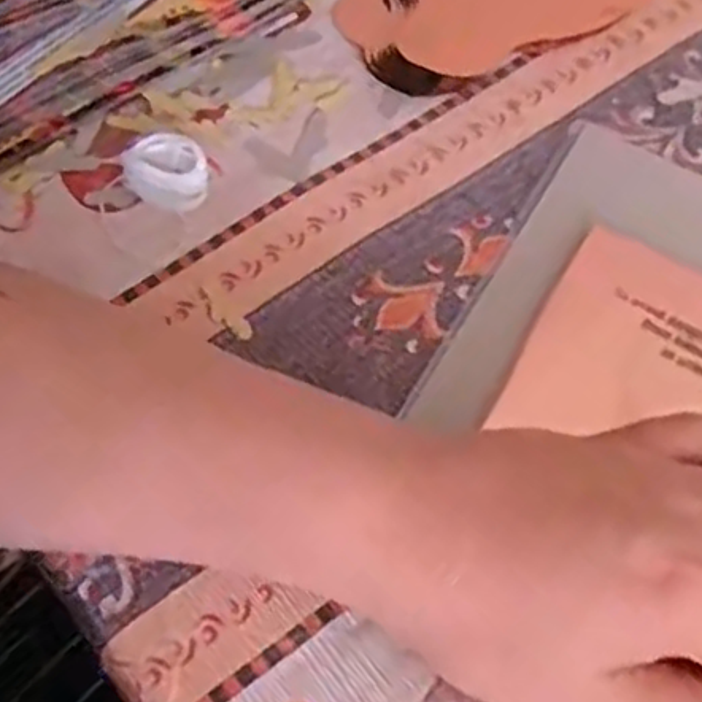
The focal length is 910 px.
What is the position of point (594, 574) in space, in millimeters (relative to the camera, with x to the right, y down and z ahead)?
(58, 53, 241)

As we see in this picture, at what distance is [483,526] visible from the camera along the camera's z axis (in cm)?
24.8

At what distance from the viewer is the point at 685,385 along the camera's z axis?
0.310 metres

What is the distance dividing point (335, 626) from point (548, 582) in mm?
68

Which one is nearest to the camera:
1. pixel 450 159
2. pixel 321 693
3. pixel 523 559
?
pixel 523 559

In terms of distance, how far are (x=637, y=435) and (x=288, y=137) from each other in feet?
0.537

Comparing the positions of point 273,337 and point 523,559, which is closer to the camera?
point 523,559

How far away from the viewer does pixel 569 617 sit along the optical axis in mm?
242

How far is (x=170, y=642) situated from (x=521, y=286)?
164 millimetres

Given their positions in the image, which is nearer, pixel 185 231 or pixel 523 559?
pixel 523 559

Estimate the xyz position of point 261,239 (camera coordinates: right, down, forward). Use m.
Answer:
(-0.033, -0.042, 0.328)

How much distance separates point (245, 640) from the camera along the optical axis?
27.4cm

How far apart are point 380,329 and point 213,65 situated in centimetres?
13.4

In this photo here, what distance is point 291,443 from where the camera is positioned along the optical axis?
0.275 m

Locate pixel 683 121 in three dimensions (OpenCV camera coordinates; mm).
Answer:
(128, -91, 364)

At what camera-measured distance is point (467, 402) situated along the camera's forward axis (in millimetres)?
305

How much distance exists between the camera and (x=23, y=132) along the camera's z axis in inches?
12.99

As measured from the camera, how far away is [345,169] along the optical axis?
13.52 inches

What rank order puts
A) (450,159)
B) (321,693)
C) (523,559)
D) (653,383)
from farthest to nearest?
(450,159), (653,383), (321,693), (523,559)

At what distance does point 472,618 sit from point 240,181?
6.87 inches

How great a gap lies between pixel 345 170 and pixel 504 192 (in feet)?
0.196

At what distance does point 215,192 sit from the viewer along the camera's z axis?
0.332 meters
